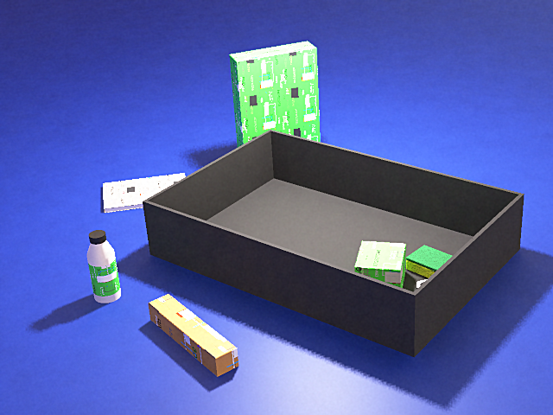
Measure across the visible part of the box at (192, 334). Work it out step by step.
Actual size ≈ 5.5 cm
Edges: (182, 347), (203, 322)
Size in pixels = √((203 − 182)² + (347 − 322)²) = 33 px
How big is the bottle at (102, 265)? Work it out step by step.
Actual size ≈ 13.7 cm
Edges: (96, 230), (108, 301)
Size in pixels = √((108 − 96)² + (301 − 230)²) = 72 px
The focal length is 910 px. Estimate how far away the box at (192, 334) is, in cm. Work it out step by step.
Distance = focal length × actual size ÷ size in pixels = 910 × 5.5 ÷ 33 = 151.7 cm
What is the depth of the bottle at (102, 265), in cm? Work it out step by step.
Distance = focal length × actual size ÷ size in pixels = 910 × 13.7 ÷ 72 = 173.2 cm
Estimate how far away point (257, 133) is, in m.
2.016
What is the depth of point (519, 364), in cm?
143.6
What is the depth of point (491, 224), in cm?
159.1
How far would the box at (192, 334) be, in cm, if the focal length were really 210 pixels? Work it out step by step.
Distance = focal length × actual size ÷ size in pixels = 210 × 5.5 ÷ 33 = 35.0 cm
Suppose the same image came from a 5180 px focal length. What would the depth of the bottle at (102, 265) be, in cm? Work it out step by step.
Distance = focal length × actual size ÷ size in pixels = 5180 × 13.7 ÷ 72 = 985.6 cm
